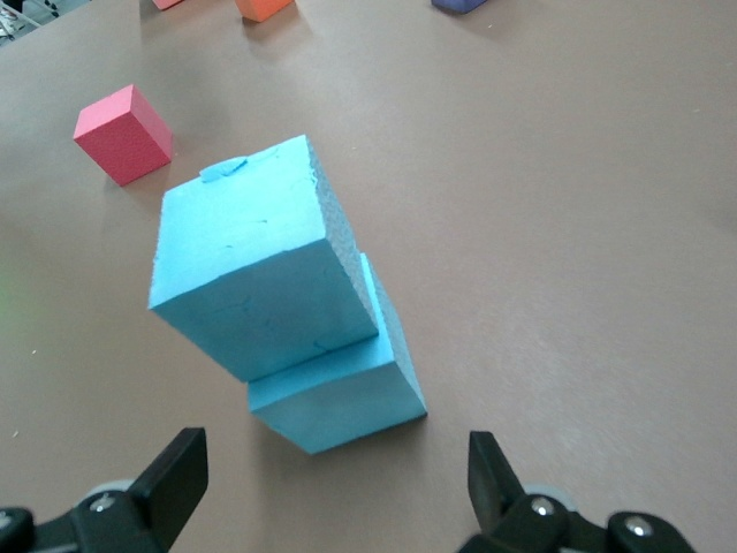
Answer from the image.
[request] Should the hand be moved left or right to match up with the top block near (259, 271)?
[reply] left
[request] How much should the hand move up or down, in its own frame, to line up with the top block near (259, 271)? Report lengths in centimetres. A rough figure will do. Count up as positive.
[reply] +6
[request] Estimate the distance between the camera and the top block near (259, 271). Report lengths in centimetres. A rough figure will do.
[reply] 14
